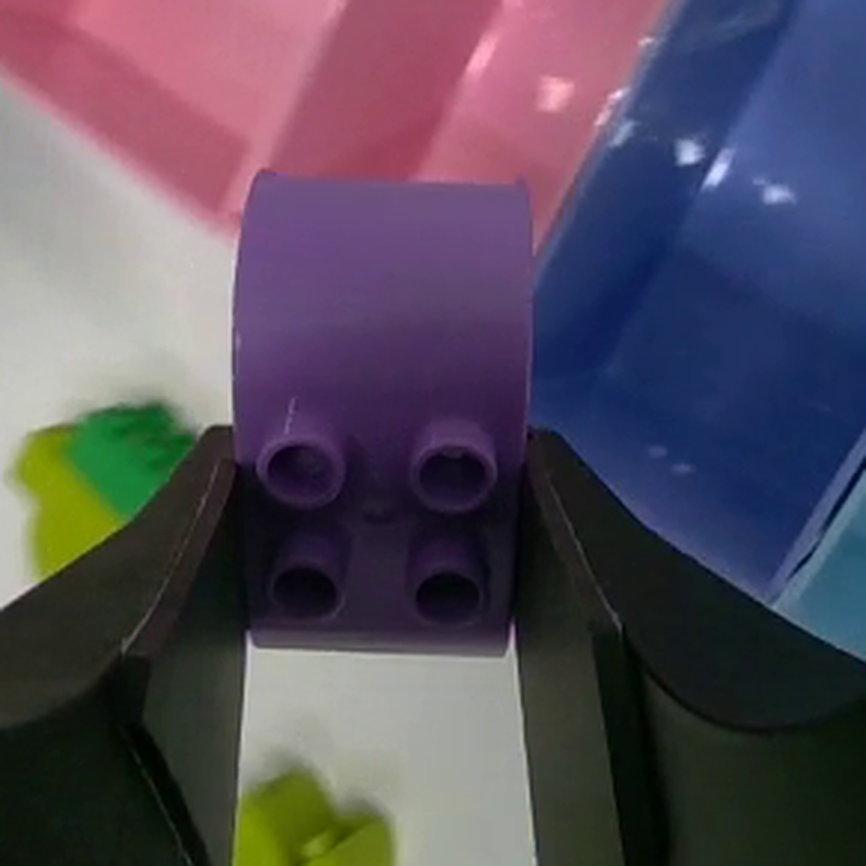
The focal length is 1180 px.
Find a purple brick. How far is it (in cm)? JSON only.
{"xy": [385, 447], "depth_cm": 12.5}
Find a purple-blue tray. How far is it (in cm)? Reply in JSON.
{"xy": [861, 150], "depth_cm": 27.4}
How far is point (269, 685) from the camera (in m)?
0.36
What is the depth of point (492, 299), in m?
0.12
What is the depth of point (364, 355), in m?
0.12
